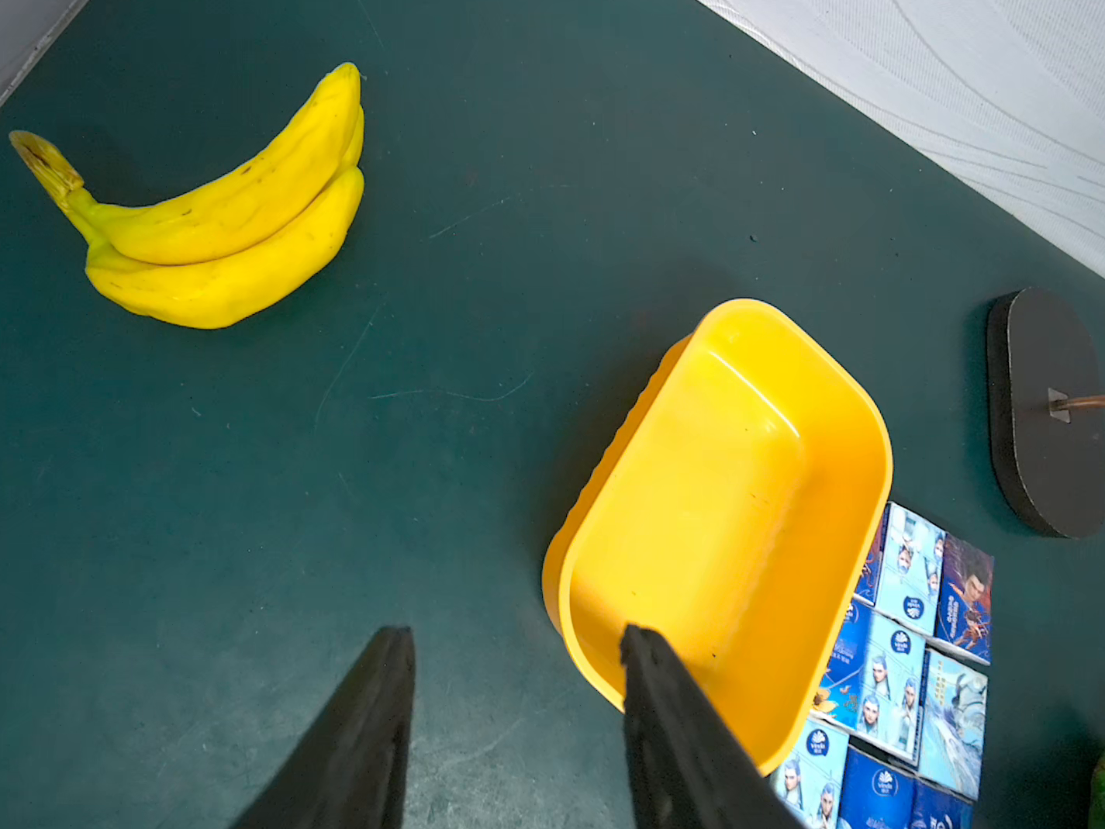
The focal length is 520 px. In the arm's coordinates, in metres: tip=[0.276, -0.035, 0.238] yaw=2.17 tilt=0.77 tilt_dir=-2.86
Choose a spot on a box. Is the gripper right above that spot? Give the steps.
Box: at (727, 512)
Going straight down, the gripper lands at: (409, 562)
Error right in the image ~ 0.215 m
Error up in the image ~ 0.026 m
Image right, in the arm's axes = (cos(yaw), sin(yaw)) = (cos(2.17), sin(2.17)) = (-0.564, 0.826)
Image up, in the arm's axes = (-sin(yaw), cos(yaw)) = (-0.826, -0.564)
Move = error right * image right + error up * image up = 0.215 * (-0.564, 0.826) + 0.026 * (-0.826, -0.564) = (-0.143, 0.163) m
Target = tip + move = (0.276, -0.035) + (-0.143, 0.163) = (0.133, 0.128) m
Length of the move = sqrt((-0.143)**2 + 0.163**2) = 0.217 m
Lined up (within 0.02 m)? 0.217 >= 0.02, so no
